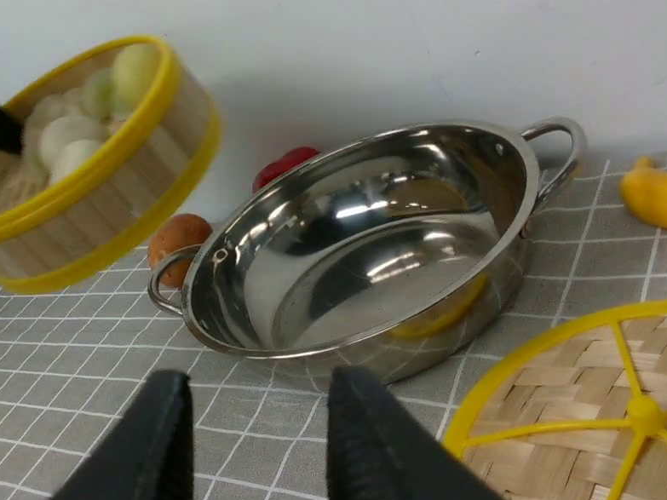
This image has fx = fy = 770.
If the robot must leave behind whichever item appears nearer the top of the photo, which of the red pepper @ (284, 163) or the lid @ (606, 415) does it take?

the lid

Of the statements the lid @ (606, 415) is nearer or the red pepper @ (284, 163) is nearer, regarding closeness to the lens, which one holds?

the lid is nearer

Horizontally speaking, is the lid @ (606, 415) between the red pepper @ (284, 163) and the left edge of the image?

no

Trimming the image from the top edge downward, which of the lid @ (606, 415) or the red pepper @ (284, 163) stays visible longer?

the lid

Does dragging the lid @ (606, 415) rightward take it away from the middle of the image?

yes

